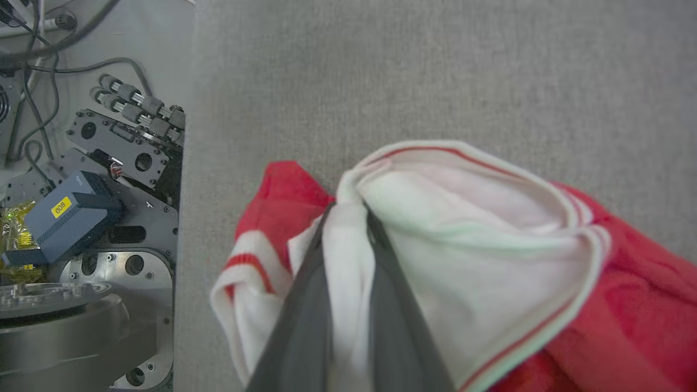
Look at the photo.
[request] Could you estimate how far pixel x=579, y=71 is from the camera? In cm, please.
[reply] 11.1 cm
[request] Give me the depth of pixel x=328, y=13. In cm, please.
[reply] 13.0 cm
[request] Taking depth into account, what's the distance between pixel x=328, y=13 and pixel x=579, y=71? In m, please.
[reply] 0.118 m
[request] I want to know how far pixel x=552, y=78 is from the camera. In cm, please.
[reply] 11.2 cm
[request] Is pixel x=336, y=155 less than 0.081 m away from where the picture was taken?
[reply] no
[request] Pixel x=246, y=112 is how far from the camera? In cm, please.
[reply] 13.5 cm
